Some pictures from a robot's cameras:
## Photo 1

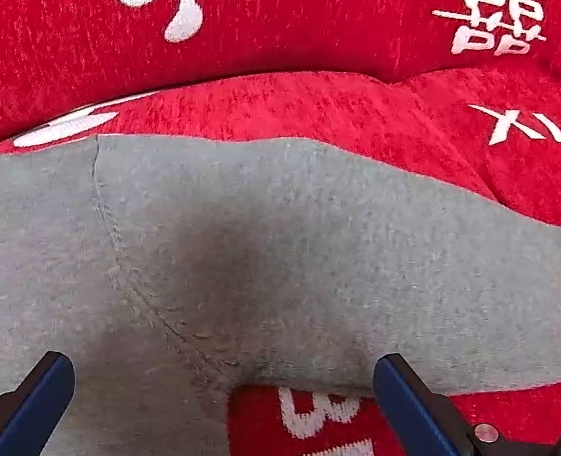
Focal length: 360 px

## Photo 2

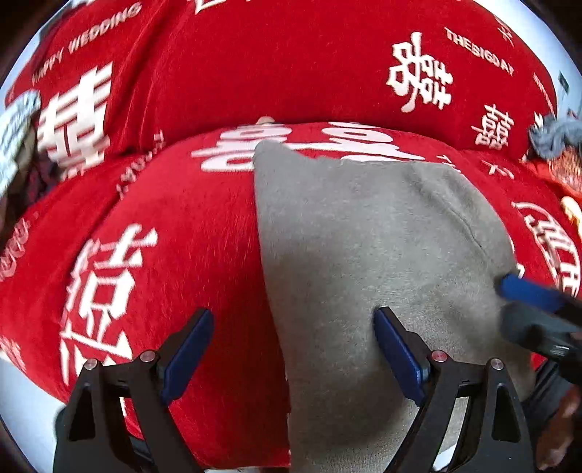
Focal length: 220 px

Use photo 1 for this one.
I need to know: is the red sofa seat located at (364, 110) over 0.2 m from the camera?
Yes

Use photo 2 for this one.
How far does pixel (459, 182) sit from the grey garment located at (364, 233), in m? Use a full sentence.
The segment joining the grey garment located at (364, 233) and pixel (459, 182) has a length of 0.144 m.

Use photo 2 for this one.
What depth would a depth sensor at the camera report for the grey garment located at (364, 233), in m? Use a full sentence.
The range from the camera to the grey garment located at (364, 233) is 0.143 m.

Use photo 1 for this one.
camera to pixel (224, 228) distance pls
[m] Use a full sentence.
The estimated depth of pixel (224, 228) from the camera is 0.173 m.

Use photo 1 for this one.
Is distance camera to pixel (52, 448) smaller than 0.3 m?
Yes

